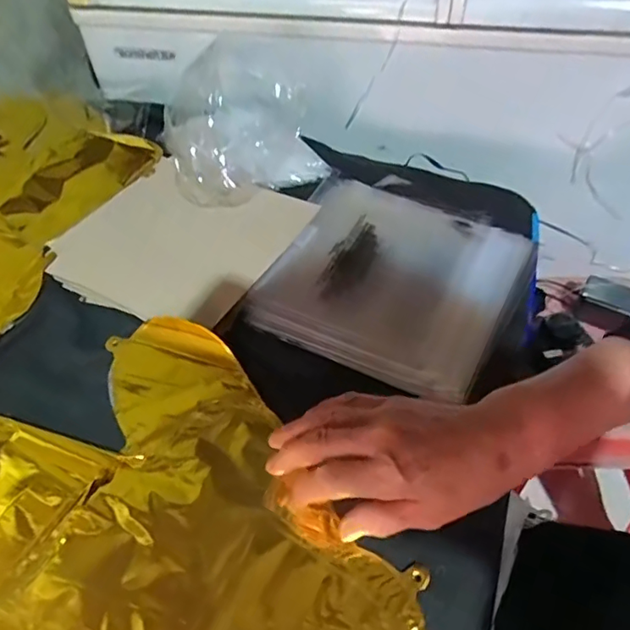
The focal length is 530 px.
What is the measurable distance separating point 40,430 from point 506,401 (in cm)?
36.6

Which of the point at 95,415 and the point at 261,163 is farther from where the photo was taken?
the point at 261,163

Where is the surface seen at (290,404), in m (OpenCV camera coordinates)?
(-0.020, 0.074, 0.444)

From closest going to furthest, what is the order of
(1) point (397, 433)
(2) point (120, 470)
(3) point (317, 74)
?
(1) point (397, 433) < (2) point (120, 470) < (3) point (317, 74)

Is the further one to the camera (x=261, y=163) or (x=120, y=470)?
(x=261, y=163)

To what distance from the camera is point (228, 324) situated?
491mm

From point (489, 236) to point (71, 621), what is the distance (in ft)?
1.59

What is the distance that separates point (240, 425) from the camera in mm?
438

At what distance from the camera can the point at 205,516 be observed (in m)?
0.41

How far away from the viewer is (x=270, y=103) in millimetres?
657

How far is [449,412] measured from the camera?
0.36 meters

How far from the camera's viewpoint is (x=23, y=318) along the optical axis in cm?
50.1

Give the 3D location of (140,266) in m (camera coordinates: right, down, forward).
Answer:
(-0.177, -0.049, 0.542)

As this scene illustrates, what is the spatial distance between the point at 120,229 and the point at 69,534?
12.30 inches

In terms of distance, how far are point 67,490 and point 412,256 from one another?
14.70 inches

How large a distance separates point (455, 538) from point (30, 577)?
0.30 metres

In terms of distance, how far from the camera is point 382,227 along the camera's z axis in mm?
562

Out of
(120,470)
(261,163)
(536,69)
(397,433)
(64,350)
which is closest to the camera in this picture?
(397,433)

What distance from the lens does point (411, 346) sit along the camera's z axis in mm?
466

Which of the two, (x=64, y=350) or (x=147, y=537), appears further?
(x=64, y=350)

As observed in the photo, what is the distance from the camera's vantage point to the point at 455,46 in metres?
0.67

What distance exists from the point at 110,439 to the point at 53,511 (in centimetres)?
6.4

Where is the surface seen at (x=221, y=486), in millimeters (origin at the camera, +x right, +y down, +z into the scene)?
(-73, 134, 416)
